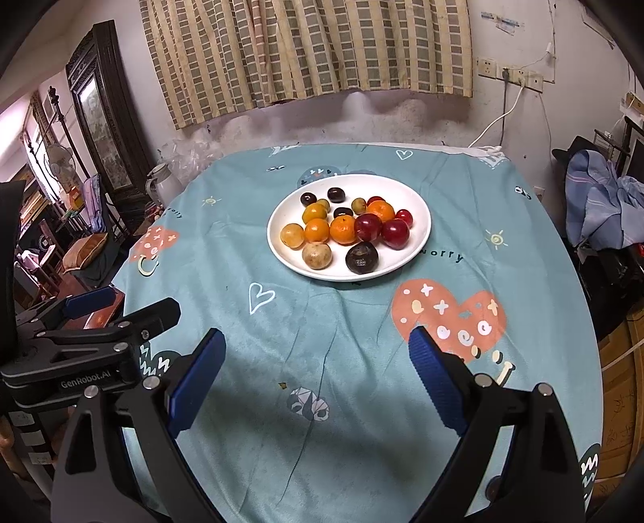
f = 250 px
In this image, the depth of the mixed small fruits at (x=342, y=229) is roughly 35.2 cm.
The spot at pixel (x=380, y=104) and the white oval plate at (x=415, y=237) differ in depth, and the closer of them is the white oval plate at (x=415, y=237).
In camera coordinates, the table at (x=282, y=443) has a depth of 20.3 cm.
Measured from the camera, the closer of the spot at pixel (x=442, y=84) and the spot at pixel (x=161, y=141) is the spot at pixel (x=442, y=84).
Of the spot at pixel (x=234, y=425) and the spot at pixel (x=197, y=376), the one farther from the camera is the spot at pixel (x=234, y=425).
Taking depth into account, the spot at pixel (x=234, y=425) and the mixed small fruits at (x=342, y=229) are 29.3 cm apart.
